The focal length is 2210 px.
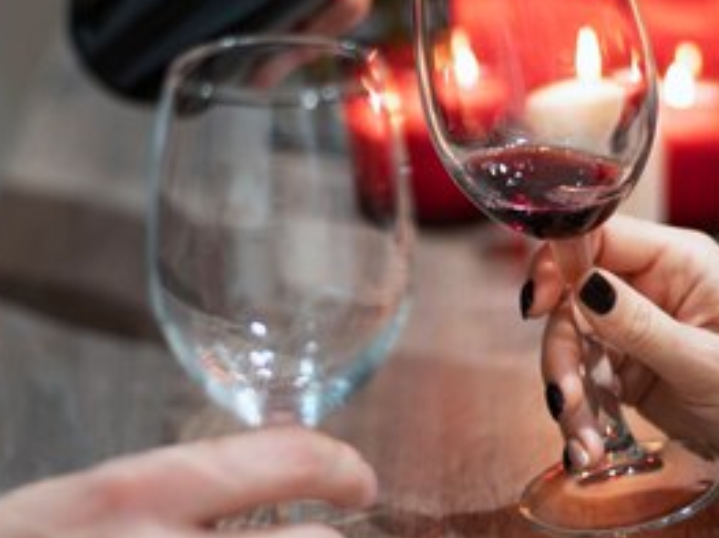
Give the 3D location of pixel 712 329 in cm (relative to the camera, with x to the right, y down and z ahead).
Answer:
(16, 3, 98)

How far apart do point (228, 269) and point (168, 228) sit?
35mm

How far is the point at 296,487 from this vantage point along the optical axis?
811 mm

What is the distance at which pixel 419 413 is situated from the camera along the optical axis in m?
1.14

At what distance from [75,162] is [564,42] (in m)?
0.66

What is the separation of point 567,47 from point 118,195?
599mm

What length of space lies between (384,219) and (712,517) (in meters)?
0.21

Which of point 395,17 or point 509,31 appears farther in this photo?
point 395,17

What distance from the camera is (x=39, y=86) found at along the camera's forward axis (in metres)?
1.69

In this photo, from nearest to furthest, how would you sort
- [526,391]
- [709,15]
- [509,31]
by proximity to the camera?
[509,31] < [526,391] < [709,15]

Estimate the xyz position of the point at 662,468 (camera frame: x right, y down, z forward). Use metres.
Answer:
(0.14, 0.09, 1.02)

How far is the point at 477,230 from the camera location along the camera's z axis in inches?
55.2

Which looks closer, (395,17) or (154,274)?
(154,274)

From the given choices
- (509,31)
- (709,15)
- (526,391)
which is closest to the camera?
(509,31)

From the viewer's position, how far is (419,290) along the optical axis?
131 centimetres

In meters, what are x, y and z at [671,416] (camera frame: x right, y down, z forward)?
(0.14, 0.07, 1.00)

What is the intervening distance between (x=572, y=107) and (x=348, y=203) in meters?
0.15

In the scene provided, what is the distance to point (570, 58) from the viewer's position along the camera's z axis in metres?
0.95

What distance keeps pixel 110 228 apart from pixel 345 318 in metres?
0.42

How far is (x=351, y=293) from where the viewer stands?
1.05 m

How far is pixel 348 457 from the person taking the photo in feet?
2.72

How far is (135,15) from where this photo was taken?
1.24 m

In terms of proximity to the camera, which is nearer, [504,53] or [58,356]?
[504,53]
